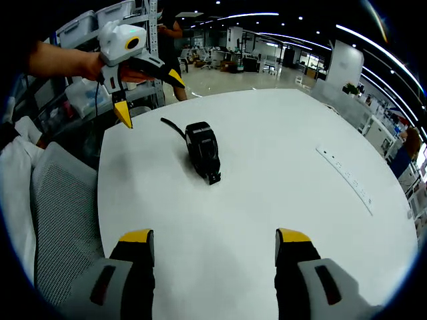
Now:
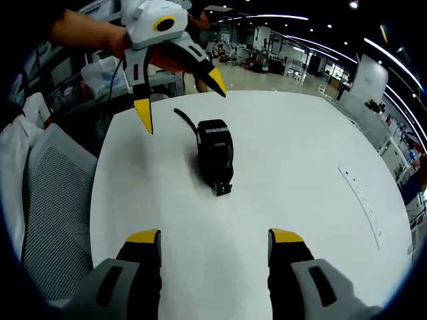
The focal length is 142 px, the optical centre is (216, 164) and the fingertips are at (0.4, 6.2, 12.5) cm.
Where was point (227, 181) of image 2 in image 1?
[216, 171]
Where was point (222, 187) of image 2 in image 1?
[213, 177]
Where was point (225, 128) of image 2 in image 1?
[209, 127]
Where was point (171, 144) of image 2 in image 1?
[162, 148]
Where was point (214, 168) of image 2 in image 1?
[204, 161]
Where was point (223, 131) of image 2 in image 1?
[207, 130]
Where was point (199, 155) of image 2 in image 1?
[189, 153]
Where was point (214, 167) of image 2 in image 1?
[204, 160]
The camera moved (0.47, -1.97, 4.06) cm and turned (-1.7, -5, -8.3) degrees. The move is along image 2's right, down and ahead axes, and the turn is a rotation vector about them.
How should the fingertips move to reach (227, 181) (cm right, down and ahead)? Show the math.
In image 1: (216, 171)
Lens distortion: small
With the camera's turn undone = (216, 171) rotated by (1.7, 5, 8.3) degrees = (228, 168)
Parallax in y = 168 − 181 = -13 px
Pixels from centre = 168 − 164 = 4 px
Depth = (focal length × move down − pixels from centre × move ahead) / parallax = (142 × (-1.97) − 4 × 4.06) / (-13) = (-279.74 − 16.24) / (-13) = -295.98 / (-13) = 22.8 cm
Right of the camera ≈ 1.9 cm
Down from the camera ≈ 2.8 cm
From the fingertips = (right, down, depth) − fingertips = (1.9, 2.8, 22.8) − (0.4, 6.2, 12.5) = (1.5, -3.4, 10.3) cm
Is that point where the fingertips would close? no
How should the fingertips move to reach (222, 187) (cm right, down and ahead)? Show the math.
In image 1: (213, 177)
Lens distortion: small
With the camera's turn undone = (213, 177) rotated by (1.7, 5, 8.3) degrees = (224, 173)
Parallax in y = 173 − 187 = -14 px
Pixels from centre = 173 − 164 = 9 px
Depth = (focal length × move down − pixels from centre × move ahead) / parallax = (142 × (-1.97) − 9 × 4.06) / (-14) = (-279.74 − 36.54) / (-14) = -316.28 / (-14) = 22.6 cm
Right of the camera = (x − centre x) × depth / focal length = (222 − 216) × 22.6 / 142 = 1.0 cm
Down from the camera = (y − centre y) × depth / focal length = (187 − 164) × 22.6 / 142 = 3.7 cm
From the fingertips = (right, down, depth) − fingertips = (1.0, 3.7, 22.6) − (0.4, 6.2, 12.5) = (0.6, -2.5, 10.1) cm
Is that point where the fingertips would close? no
